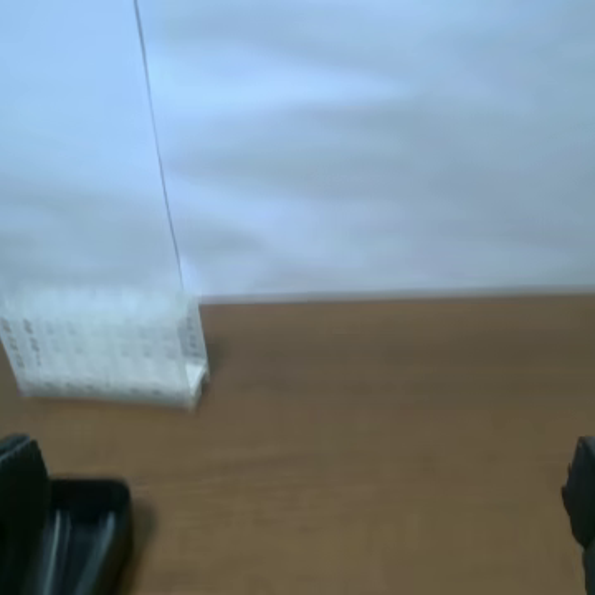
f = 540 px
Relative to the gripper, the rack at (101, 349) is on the left.
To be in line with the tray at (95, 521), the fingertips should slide one hundred forty-seven millimetres to the left.
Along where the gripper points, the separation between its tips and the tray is one hundred seventy-seven millimetres.
